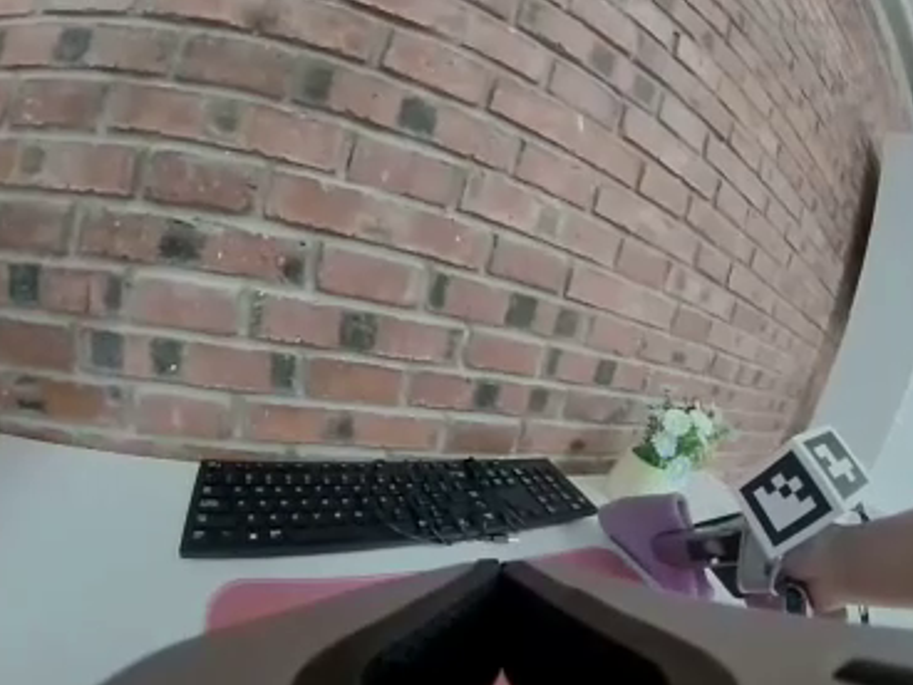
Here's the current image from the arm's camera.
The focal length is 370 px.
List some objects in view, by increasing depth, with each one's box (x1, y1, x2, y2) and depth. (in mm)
pink desk mat: [206, 546, 648, 633]; 210 mm
black keyboard: [181, 459, 595, 558]; 275 mm
potted white flower plant: [608, 395, 727, 499]; 456 mm

